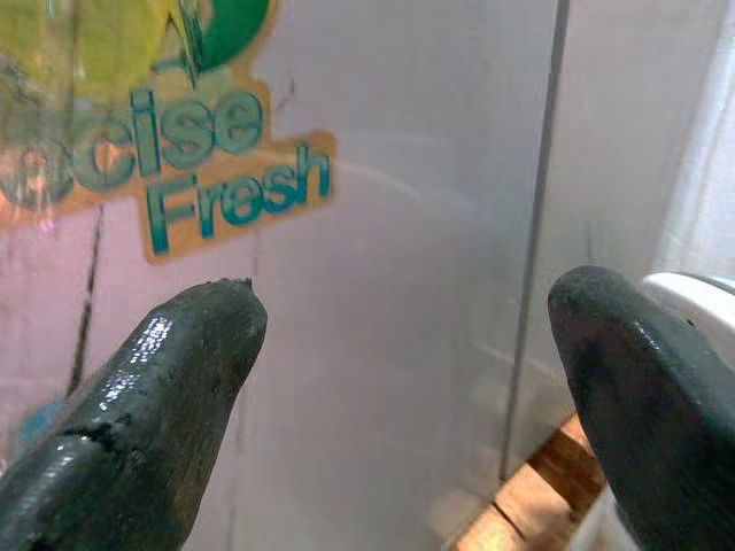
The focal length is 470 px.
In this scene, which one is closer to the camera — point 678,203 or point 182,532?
point 182,532

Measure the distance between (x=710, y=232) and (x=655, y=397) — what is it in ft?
2.87

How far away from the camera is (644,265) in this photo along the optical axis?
28.22 inches

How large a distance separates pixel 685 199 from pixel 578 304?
79.1 centimetres

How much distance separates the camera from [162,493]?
0.06m

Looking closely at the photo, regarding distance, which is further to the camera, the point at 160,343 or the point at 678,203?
the point at 678,203

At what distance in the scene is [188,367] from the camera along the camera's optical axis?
0.220ft

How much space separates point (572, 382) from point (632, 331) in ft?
0.08

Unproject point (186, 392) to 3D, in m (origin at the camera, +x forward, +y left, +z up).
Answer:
(0.066, 0.025, -0.017)

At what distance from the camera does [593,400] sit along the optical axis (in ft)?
0.27

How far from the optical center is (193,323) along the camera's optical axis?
7.4 cm

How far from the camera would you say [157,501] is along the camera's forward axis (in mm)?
62

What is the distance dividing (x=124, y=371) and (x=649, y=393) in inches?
2.91

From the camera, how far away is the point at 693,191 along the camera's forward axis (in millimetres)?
727

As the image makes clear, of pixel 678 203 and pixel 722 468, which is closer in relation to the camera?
pixel 722 468

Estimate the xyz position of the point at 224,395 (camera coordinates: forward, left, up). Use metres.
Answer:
(0.080, 0.024, -0.022)

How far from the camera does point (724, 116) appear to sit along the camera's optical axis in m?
0.68

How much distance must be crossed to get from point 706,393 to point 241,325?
0.241ft

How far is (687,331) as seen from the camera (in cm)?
6.9

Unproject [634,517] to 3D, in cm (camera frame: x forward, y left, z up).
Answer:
(7.1, -4.2, -3.9)
